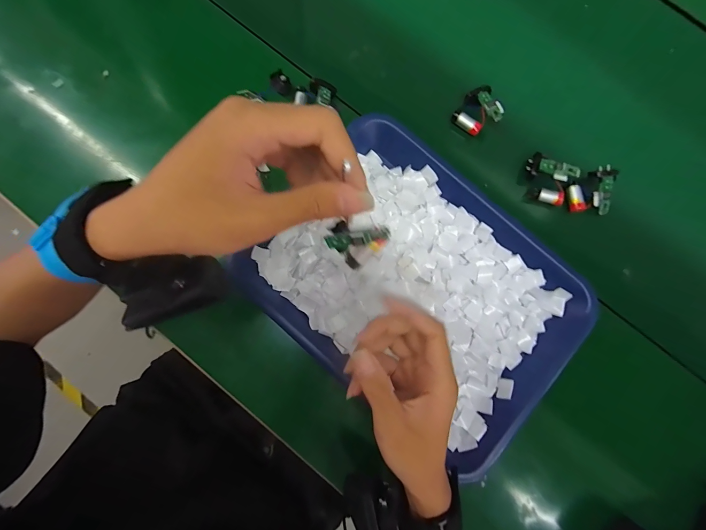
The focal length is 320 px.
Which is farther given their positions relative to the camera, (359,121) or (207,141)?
(359,121)

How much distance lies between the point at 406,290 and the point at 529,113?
14.80 inches

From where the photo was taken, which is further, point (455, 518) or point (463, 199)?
point (463, 199)

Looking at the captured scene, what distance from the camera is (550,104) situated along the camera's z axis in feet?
1.593

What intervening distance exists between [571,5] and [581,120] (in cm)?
15.2

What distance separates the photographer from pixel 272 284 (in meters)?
0.342

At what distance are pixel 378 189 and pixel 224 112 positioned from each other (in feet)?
0.799

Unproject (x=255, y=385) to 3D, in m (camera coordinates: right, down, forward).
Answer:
(-0.128, 0.159, 0.426)

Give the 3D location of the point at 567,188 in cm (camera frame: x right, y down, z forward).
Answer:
(25.8, -9.2, 38.7)

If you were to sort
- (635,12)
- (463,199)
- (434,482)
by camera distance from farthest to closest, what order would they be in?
(635,12) → (463,199) → (434,482)

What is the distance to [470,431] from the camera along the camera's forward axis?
33.1 centimetres

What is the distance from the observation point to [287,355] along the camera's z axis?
1.453 feet

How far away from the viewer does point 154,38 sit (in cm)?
62.7

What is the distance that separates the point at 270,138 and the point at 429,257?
0.815 ft

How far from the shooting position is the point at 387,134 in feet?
1.184

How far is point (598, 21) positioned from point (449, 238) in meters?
0.375

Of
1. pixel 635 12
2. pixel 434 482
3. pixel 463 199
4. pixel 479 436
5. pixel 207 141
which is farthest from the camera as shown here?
pixel 635 12

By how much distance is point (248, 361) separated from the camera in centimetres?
42.7

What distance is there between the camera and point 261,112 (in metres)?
0.144

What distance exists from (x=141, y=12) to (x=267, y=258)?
1.897 ft

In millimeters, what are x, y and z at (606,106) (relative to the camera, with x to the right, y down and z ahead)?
(349, -218, 444)

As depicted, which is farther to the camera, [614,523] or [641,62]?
[641,62]

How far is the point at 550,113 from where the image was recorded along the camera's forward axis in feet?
1.602
